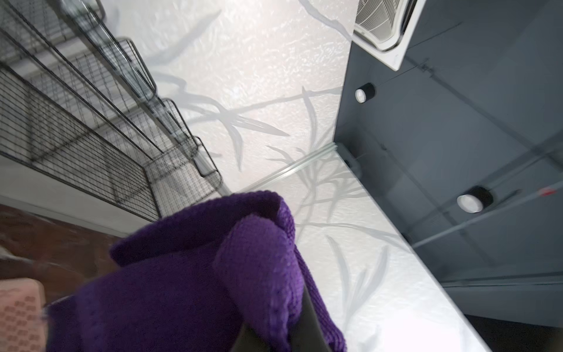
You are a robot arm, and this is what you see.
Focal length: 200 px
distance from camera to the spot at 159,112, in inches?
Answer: 17.8
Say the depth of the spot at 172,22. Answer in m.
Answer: 0.366
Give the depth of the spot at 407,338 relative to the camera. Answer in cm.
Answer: 63.6
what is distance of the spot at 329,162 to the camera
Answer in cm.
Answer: 95.6
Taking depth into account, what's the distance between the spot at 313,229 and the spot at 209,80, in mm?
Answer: 639
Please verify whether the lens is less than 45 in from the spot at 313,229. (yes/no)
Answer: Yes
